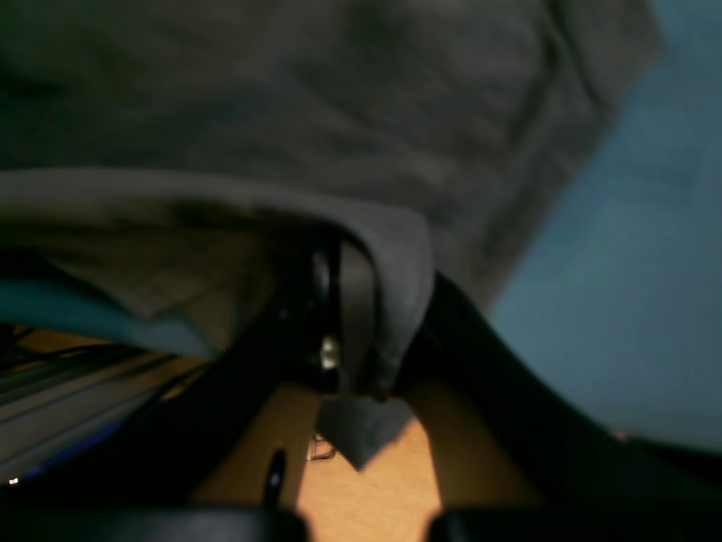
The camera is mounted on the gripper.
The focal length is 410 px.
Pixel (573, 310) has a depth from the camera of 15.9 cm.
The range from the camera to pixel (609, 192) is 15.1 cm.
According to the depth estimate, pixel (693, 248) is 14.8 cm from the camera.
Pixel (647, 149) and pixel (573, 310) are 6.5 cm apart.
